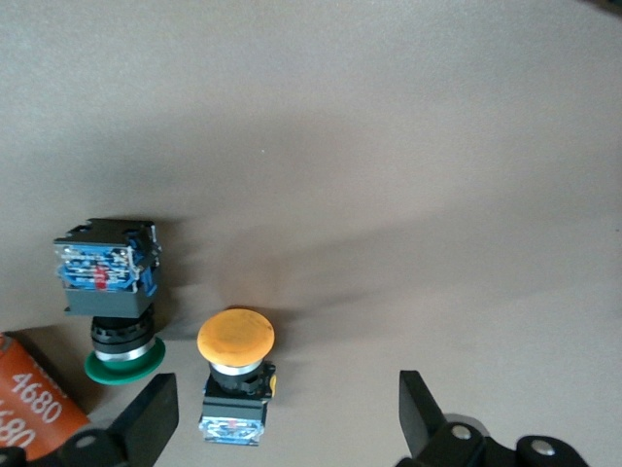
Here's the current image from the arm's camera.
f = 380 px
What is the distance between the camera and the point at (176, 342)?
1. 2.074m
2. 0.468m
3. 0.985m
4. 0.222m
4.
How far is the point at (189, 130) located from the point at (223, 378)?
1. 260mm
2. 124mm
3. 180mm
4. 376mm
2.
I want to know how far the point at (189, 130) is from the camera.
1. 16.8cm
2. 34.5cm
1.
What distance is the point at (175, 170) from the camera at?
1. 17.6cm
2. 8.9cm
1.
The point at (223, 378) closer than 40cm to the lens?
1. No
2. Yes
2.
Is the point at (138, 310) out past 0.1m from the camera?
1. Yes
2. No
1.
